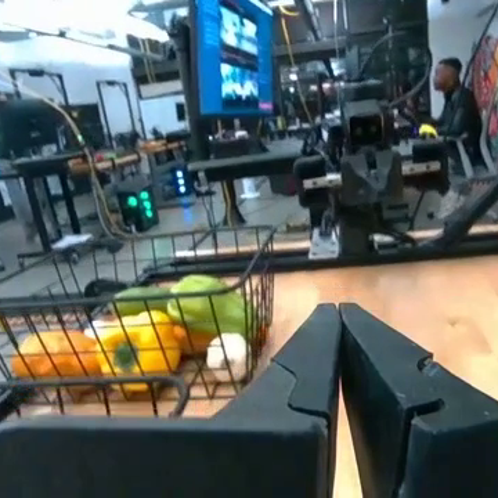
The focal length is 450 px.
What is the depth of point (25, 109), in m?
4.18
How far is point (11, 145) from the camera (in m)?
4.11
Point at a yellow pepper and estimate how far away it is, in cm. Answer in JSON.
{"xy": [139, 347], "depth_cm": 43.9}
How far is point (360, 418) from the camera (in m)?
0.09
